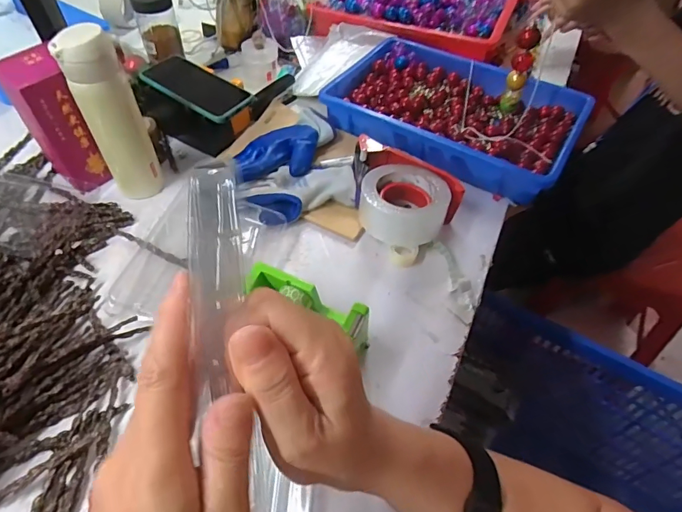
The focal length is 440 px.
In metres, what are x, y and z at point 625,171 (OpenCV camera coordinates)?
(0.507, -0.150, 0.795)

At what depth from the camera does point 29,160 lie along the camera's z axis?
25.18 inches

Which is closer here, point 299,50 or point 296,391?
point 296,391

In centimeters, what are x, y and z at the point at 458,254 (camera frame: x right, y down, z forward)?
(15.1, -0.2, 56.9)

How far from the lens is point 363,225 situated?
1.861 feet

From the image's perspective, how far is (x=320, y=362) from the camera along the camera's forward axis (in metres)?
0.192

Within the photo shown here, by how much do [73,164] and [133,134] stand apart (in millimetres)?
104

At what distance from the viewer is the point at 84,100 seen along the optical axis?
0.496m

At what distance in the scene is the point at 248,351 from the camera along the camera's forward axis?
179 millimetres

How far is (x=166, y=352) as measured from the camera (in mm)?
177

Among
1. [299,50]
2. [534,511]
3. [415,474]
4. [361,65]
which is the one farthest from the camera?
[299,50]

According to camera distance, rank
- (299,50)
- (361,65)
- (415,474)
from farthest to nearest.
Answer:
(299,50) → (361,65) → (415,474)

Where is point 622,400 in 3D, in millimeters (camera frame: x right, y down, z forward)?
(565, 290, 894)

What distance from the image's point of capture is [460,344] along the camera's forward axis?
484 mm

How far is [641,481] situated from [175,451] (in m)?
1.143

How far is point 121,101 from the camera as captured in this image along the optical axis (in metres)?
0.510

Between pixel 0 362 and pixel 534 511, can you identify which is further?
pixel 0 362

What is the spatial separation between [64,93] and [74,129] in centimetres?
5.2

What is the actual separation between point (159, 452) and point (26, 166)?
0.632 meters

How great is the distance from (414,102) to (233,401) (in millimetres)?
604

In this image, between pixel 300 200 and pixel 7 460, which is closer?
pixel 7 460

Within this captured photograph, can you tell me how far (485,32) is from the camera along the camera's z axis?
0.777m

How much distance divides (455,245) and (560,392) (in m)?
0.606
